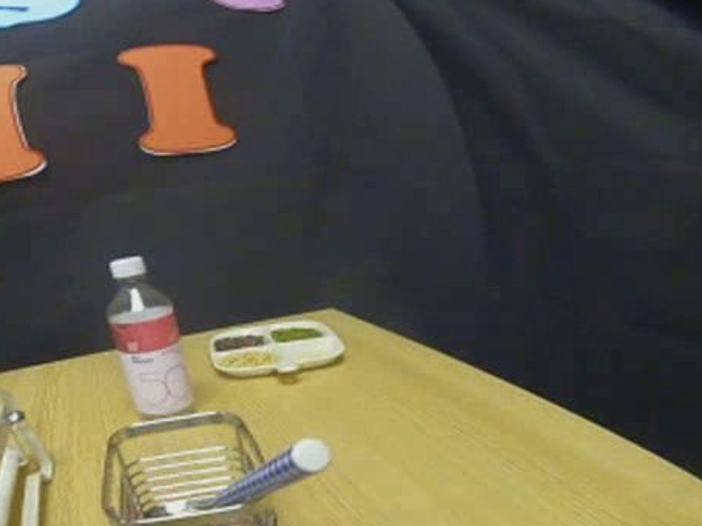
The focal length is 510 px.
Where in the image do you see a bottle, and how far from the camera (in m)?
[148,340], 0.413 m

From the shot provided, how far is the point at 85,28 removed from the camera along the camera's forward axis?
2.170ft

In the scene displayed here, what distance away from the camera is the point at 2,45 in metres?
0.600

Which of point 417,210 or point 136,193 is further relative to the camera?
point 417,210

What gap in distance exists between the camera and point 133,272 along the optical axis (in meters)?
0.414

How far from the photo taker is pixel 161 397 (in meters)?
0.427

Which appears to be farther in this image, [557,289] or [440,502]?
[557,289]

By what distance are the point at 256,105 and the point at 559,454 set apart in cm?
70.3

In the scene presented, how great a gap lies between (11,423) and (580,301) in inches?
34.10

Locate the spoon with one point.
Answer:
(266, 478)

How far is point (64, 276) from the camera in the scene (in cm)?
67.5

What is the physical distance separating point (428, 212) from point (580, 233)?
29.5cm

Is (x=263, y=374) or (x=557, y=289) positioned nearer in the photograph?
(x=263, y=374)

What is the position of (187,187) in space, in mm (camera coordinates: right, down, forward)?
(-243, -142, 759)

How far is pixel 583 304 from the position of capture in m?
0.837

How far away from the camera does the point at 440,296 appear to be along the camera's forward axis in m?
1.000

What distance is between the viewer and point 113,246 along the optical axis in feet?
2.325

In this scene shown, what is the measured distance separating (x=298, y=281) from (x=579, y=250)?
1.648 ft

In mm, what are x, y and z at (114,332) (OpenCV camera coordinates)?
(-211, 67, 415)
